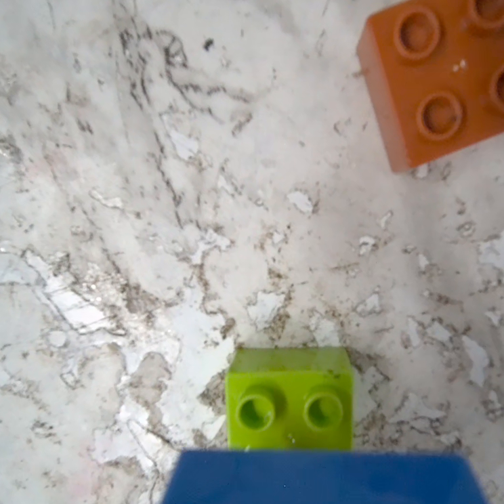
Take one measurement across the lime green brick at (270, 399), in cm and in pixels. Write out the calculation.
Actual span ≈ 3.1 cm
Endpoints: (226, 399), (352, 399)
Span in the image = 352 − 226 = 126 px
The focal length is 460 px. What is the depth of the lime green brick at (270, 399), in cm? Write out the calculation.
Distance from the camera = focal length × actual span / span in the image = 460 × 3.1 / 126 = 11.3 cm
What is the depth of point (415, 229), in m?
0.125
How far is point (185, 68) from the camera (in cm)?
11.7
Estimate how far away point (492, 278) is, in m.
0.127
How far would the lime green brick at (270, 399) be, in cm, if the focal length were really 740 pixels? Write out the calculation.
Distance from the camera = focal length × actual span / span in the image = 740 × 3.1 / 126 = 18.2 cm
